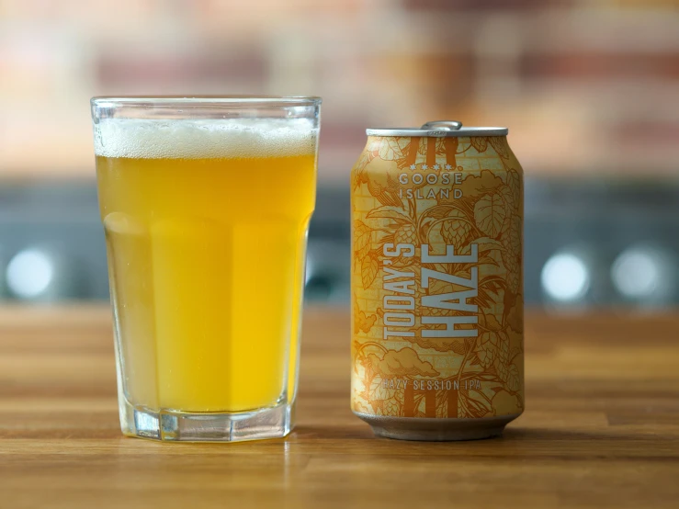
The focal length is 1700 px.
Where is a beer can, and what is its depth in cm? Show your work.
Location: (436, 281)
Edge pixels: (436, 121), (436, 438)
Apparent span = 438 − 121 = 317 px
Real span ≈ 11.7 cm
Distance from the camera = focal length × real span / apparent span = 1700 × 11.7 / 317 = 62.7 cm
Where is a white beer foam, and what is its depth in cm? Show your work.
Location: (205, 137)
Edge pixels: (95, 139), (317, 135)
Apparent span = √((317 − 95)² + (139 − 135)²) = 222 px
Real span ≈ 8.4 cm
Distance from the camera = focal length × real span / apparent span = 1700 × 8.4 / 222 = 64.3 cm
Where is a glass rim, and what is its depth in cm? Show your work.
Location: (206, 101)
Edge pixels: (90, 101), (322, 101)
Apparent span = 322 − 90 = 232 px
Real span ≈ 8.8 cm
Distance from the camera = focal length × real span / apparent span = 1700 × 8.8 / 232 = 64.5 cm
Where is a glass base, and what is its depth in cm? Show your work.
Location: (208, 424)
Edge pixels: (121, 424), (292, 424)
Apparent span = 292 − 121 = 171 px
Real span ≈ 6.5 cm
Distance from the camera = focal length × real span / apparent span = 1700 × 6.5 / 171 = 64.6 cm
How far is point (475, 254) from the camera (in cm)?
62.9
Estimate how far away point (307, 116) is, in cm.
65.6
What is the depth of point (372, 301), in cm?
63.6
